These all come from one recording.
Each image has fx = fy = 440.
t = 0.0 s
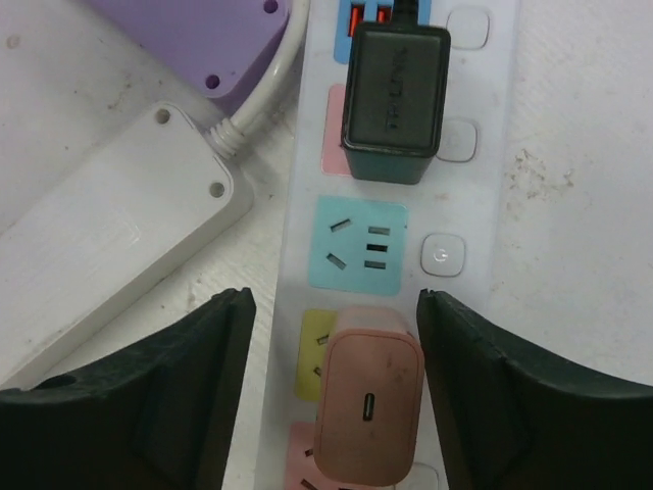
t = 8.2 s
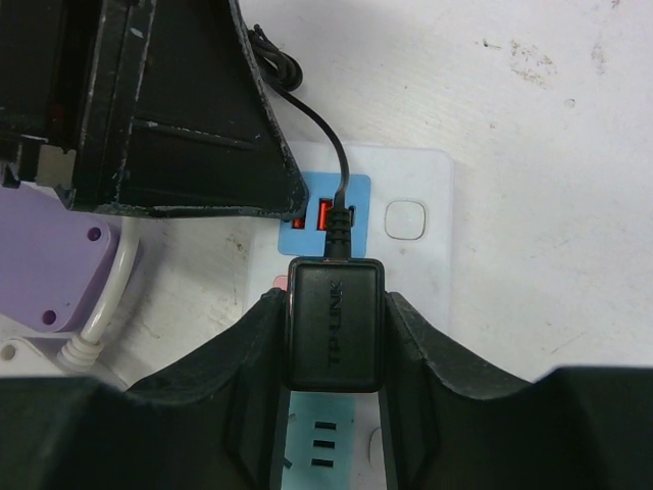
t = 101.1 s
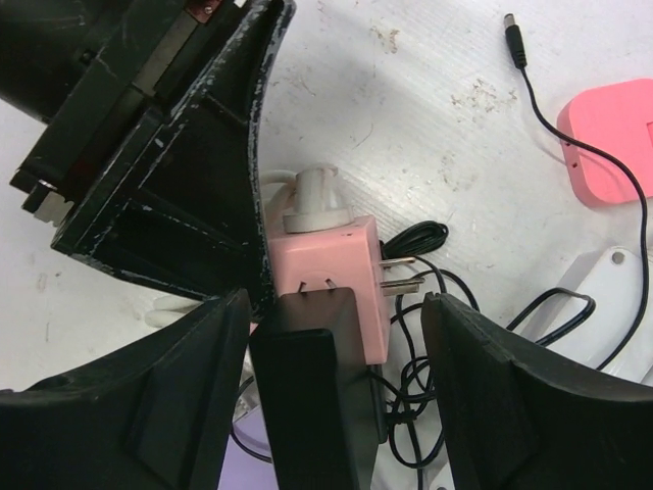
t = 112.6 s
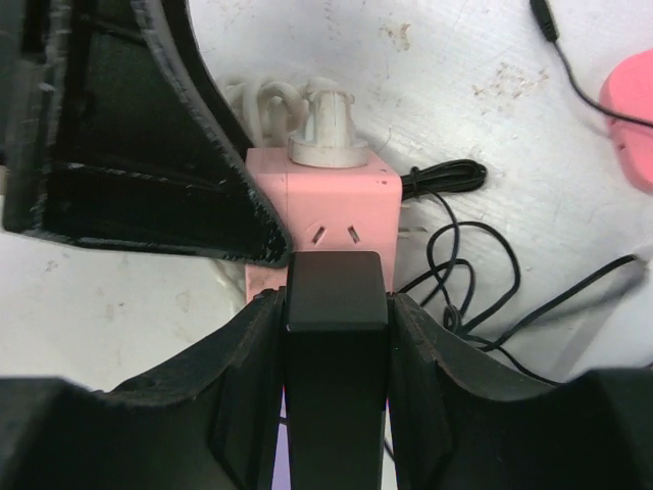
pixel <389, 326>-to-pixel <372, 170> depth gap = 0.050 metres
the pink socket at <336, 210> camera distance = 0.160 metres
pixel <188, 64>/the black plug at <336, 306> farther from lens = Pixel <188, 64>
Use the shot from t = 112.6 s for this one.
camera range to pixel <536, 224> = 0.225 metres
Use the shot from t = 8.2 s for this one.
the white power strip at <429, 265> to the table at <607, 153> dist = 0.111 metres
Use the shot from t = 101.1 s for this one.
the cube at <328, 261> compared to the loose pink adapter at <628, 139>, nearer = The cube
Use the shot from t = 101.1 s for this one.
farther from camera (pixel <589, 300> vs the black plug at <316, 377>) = Pixel <589, 300>
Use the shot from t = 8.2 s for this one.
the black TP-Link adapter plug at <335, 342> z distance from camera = 0.115 metres
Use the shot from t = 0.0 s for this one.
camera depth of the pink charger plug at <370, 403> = 0.119 metres
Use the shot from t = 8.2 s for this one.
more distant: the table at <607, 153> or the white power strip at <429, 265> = The table
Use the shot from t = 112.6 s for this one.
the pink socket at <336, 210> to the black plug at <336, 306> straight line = 0.049 metres
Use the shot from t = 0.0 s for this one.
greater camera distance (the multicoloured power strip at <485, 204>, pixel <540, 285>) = Pixel <540, 285>
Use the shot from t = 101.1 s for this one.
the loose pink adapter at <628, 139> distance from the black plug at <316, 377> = 0.212 metres
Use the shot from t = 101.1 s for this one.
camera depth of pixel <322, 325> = 0.147 metres
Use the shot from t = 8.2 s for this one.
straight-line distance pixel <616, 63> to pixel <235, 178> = 0.191 metres
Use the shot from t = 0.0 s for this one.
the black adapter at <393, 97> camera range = 0.114 metres
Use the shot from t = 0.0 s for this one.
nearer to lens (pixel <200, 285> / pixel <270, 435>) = Pixel <270, 435>
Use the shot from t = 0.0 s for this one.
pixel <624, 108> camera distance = 0.180 metres
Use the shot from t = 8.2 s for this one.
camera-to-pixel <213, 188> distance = 0.139 metres
